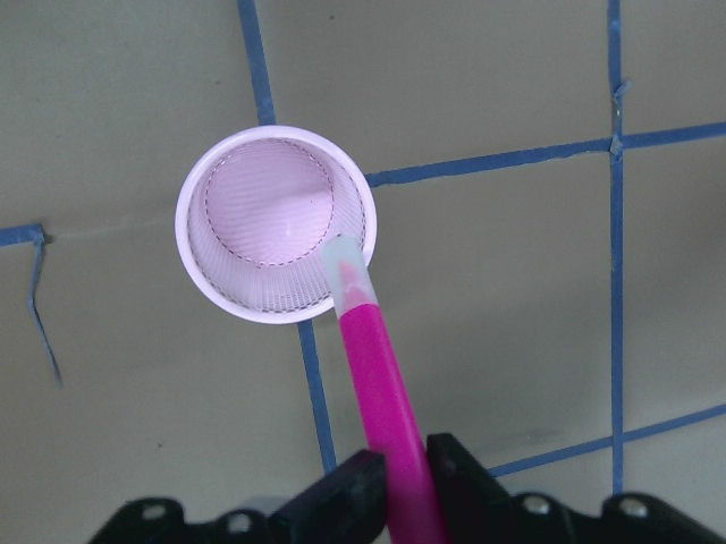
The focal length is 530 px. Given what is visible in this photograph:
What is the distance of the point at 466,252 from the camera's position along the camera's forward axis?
37.0cm

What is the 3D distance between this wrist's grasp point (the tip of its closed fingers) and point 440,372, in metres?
0.234

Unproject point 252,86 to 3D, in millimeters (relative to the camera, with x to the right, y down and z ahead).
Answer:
(-67, -110, 314)

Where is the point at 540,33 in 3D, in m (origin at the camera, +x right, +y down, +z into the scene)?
(0.114, -0.156, 0.344)

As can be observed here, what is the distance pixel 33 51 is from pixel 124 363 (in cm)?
18.8

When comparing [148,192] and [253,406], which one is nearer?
[148,192]

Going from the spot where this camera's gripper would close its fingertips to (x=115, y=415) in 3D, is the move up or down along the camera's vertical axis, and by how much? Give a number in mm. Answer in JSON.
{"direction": "down", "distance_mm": 36}

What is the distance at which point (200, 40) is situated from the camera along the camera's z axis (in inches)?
11.88

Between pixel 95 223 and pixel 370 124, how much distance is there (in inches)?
6.97

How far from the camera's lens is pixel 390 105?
334 mm

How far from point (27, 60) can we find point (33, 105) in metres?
0.024

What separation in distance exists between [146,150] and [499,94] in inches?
8.84

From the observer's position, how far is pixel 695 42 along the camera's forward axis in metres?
0.369

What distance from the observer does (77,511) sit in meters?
0.355

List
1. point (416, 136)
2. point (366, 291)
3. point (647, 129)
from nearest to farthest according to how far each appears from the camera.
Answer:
point (366, 291) → point (416, 136) → point (647, 129)

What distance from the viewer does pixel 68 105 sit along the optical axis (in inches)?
11.63

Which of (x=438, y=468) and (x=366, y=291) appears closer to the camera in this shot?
(x=438, y=468)

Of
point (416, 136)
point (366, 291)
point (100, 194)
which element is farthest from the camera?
point (416, 136)

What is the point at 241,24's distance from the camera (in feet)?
0.999

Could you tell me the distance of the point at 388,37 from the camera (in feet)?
1.062

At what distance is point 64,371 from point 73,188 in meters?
0.115

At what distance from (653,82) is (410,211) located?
197mm

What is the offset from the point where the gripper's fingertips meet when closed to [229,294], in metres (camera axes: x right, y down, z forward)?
(-0.077, -0.047, 0.094)

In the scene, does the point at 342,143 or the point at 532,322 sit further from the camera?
the point at 532,322

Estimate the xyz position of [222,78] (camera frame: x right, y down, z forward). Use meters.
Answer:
(-0.083, -0.113, 0.309)

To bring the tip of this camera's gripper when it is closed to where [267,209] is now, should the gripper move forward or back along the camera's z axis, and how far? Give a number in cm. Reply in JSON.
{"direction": "forward", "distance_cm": 16.8}

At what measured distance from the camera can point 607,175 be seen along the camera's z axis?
37.9cm
